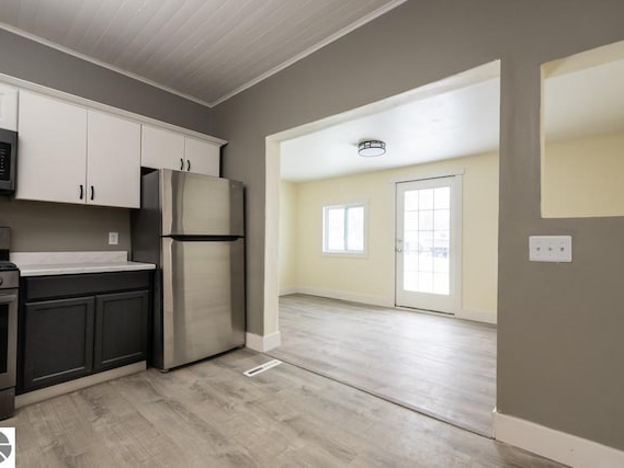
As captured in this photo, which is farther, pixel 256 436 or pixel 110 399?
pixel 110 399

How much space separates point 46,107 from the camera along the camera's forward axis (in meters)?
2.31

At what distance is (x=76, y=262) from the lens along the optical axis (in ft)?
8.84

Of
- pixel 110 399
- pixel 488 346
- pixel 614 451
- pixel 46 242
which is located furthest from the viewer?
pixel 488 346

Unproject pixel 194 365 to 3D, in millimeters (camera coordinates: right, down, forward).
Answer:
(-1007, 1133, 2712)

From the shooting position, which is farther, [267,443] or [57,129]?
[57,129]

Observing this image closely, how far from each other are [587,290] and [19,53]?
13.4ft

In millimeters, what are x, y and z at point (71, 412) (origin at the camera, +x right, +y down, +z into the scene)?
(-1482, 1105, 1970)

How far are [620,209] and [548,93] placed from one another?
74.9 inches

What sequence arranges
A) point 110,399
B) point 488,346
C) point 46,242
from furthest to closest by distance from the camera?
point 488,346, point 46,242, point 110,399

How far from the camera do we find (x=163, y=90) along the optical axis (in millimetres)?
3292

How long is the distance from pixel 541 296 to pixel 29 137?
3385 millimetres

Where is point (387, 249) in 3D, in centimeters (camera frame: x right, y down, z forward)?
(133, 27, 539)

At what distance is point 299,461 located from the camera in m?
1.52

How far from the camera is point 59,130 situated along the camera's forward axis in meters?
2.36

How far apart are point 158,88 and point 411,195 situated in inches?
151

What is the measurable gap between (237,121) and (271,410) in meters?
2.75

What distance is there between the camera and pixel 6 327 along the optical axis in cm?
191

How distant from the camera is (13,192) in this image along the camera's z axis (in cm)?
224

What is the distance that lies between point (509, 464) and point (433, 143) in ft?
11.0

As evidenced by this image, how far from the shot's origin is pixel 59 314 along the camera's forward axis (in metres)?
2.17

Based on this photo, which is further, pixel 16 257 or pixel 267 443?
pixel 16 257

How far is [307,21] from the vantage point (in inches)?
90.2
